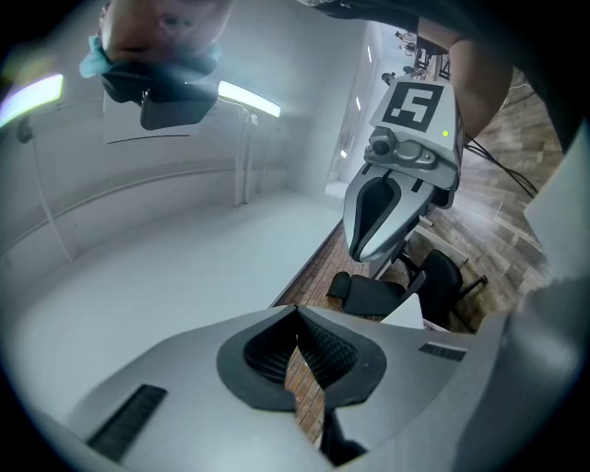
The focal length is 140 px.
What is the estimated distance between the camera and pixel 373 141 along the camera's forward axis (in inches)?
4.57

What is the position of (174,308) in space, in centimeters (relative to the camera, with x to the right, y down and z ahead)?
(-71.9, 42.8, 62.7)

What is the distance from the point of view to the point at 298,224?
6.121ft

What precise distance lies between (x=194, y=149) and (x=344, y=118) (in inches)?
111.10

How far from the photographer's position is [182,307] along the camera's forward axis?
2.133 ft

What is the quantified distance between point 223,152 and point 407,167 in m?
2.301

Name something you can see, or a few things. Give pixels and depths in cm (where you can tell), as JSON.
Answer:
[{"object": "white wall", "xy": [167, 258], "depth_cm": 88.8}, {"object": "black office chair", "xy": [406, 286]}]

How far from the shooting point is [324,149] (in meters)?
2.683

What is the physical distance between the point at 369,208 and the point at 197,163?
211.7 cm

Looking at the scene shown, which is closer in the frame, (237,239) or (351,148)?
(237,239)

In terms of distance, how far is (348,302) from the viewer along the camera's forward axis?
972 mm

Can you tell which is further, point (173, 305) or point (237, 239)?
point (237, 239)

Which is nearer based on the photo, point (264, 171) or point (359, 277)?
point (359, 277)

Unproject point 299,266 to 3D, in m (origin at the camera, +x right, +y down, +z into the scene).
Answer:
(0.039, 0.261, 1.202)

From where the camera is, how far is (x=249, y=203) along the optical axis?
6.899 feet

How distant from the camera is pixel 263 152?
7.328 ft

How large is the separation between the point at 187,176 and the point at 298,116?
2.583 metres

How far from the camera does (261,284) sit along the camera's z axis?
0.965 metres
